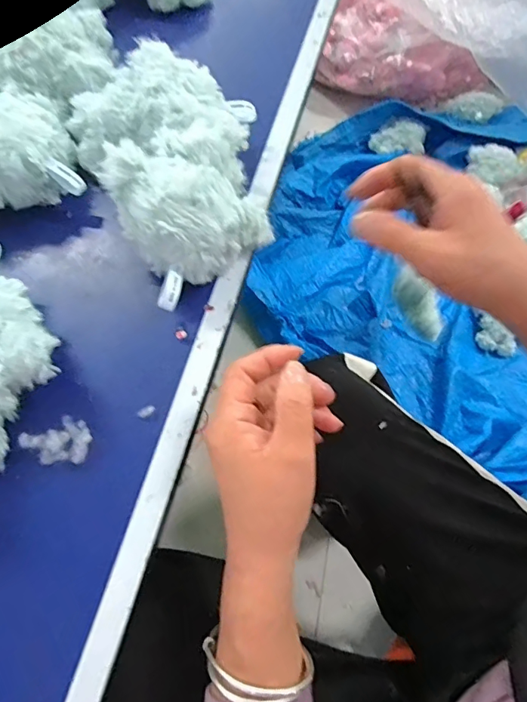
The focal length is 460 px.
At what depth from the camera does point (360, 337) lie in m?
0.93

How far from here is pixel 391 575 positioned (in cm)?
40.1

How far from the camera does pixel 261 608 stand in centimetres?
26.9

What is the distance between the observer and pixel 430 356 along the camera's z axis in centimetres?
91.8

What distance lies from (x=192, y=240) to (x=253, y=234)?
58 mm

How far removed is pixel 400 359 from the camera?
92.6cm

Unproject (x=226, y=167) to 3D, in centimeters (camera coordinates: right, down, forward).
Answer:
(-2.8, -14.2, 36.0)

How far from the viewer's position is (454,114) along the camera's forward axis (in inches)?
44.36

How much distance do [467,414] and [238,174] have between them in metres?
0.68

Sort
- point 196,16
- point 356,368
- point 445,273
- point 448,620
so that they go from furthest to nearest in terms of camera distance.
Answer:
point 196,16 > point 356,368 > point 448,620 > point 445,273

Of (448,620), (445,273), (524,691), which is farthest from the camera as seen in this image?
(448,620)

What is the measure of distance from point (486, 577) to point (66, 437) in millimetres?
342

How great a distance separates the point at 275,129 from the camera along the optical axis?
441mm

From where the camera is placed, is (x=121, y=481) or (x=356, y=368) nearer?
(x=121, y=481)

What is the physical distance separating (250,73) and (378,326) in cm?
52.8

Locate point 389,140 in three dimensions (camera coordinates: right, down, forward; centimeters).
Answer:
(29.2, -49.0, 107.9)

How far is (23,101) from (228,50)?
311mm

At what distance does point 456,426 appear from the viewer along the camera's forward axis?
2.811ft

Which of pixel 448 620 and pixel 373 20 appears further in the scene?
pixel 373 20

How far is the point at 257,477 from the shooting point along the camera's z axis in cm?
26.7

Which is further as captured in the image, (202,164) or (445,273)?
(202,164)

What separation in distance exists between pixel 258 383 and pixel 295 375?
3.0 centimetres

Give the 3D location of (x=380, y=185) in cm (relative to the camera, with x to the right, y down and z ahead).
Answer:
(8.1, -11.4, 31.9)
